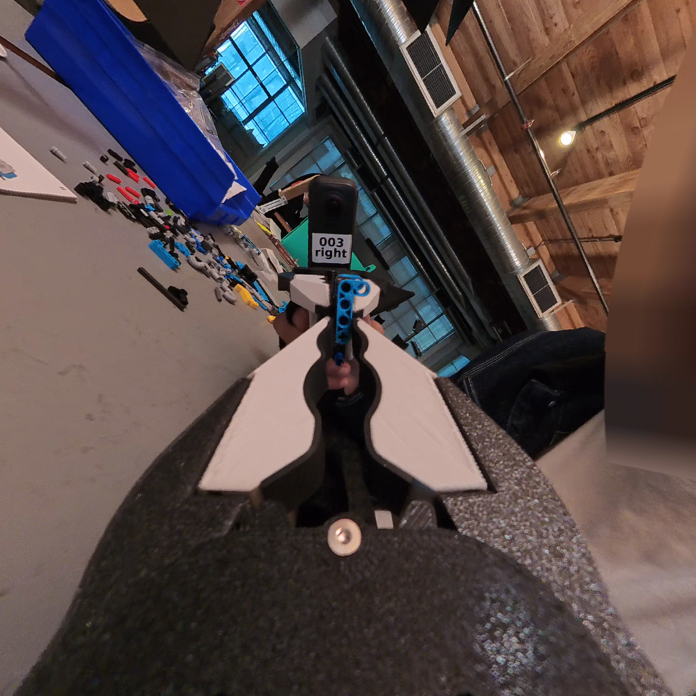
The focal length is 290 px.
Q1. So how far away from us is the light blue perforated building beam near 343,305 in this picture?
A1. Around 0.14 m.

Q2. From the camera, how far is the blue bin near 132,98?
A2. Around 0.39 m.

Q3. Is the black axle near 156,283 in front of the spot at pixel 550,272, as seen from the camera? Return a boolean.
A3. True

Q4. Check whether the spot at pixel 315,62 lies at a greater depth than the spot at pixel 489,9. Return a boolean.
A4. True

Q5. Which is nearest the camera out of the spot at pixel 320,24 and the spot at pixel 480,214?
A5. The spot at pixel 480,214.

